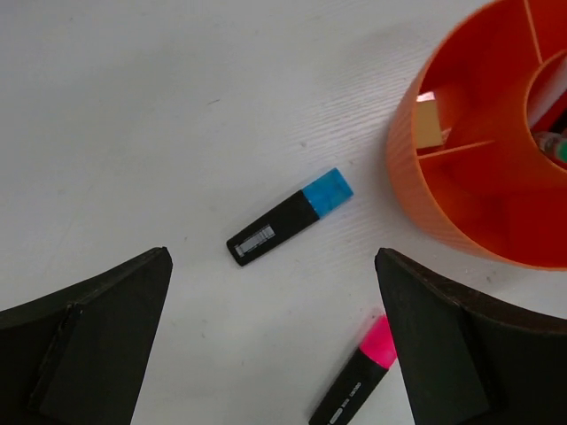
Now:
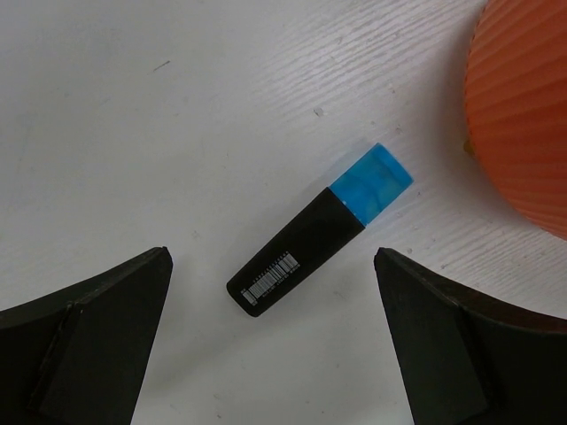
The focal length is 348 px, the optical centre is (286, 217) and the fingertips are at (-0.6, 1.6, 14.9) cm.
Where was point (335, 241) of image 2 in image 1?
[300, 223]
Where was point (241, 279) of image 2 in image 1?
[236, 239]
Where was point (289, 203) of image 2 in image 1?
[276, 198]
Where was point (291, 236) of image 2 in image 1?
[273, 216]
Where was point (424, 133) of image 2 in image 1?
[366, 167]
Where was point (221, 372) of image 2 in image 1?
[212, 303]
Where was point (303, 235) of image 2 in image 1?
[280, 216]
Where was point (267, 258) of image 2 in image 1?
[255, 227]
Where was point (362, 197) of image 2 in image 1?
[321, 200]
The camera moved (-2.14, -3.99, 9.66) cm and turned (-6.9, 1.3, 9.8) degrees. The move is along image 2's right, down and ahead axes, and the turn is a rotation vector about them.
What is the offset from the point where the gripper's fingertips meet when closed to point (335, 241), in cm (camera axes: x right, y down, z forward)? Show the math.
In image 1: (300, 223)
Lens distortion: small
With the camera's turn undone = (300, 223) rotated by (6.9, -1.3, -9.8) degrees = (289, 179)
Parallax in y = 179 - 241 = -62 px
Pixels from centre = 179 - 217 = -38 px
Depth = (focal length * move down - pixels from centre * move ahead) / parallax = (348 * (-3.99) - (-38) * 9.66) / (-62) = (-1388.52 - (-367.08)) / (-62) = -1021.44 / (-62) = 16.5 cm
Right of the camera = (x - centre x) * depth / focal length = (335 - 286) * 16.5 / 348 = 2.3 cm
Down from the camera = (y - centre y) * depth / focal length = (241 - 217) * 16.5 / 348 = 1.1 cm
Offset = (right, down, depth) - fingertips = (2.3, 1.1, 16.5) - (-0.6, 1.6, 14.9) = (2.9, -0.5, 1.6) cm
Between the fingers? maybe
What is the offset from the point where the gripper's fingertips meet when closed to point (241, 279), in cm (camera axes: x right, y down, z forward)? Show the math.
In image 1: (236, 239)
Lens distortion: small
With the camera's turn undone = (236, 239) rotated by (6.9, -1.3, -9.8) degrees = (229, 206)
Parallax in y = 206 - 279 = -73 px
Pixels from centre = 206 - 217 = -11 px
Depth = (focal length * move down - pixels from centre * move ahead) / parallax = (348 * (-3.99) - (-11) * 9.66) / (-73) = (-1388.52 - (-106.26)) / (-73) = -1282.26 / (-73) = 17.6 cm
Right of the camera = (x - centre x) * depth / focal length = (241 - 286) * 17.6 / 348 = -2.3 cm
Down from the camera = (y - centre y) * depth / focal length = (279 - 217) * 17.6 / 348 = 3.1 cm
Offset = (right, down, depth) - fingertips = (-2.3, 3.1, 17.6) - (-0.6, 1.6, 14.9) = (-1.7, 1.5, 2.7) cm
Between the fingers? no
